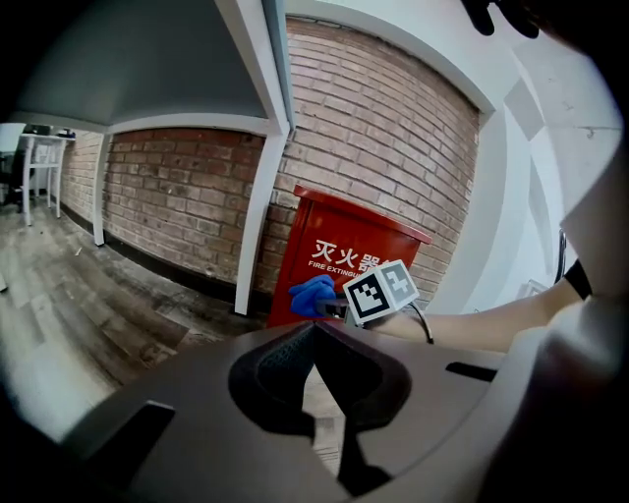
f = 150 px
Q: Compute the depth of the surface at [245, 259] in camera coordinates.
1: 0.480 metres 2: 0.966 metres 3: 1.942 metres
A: 1
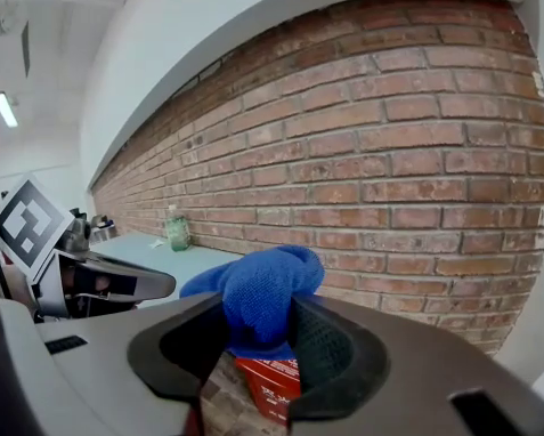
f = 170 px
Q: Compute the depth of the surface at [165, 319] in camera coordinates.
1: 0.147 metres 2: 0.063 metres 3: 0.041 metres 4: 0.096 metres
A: 2
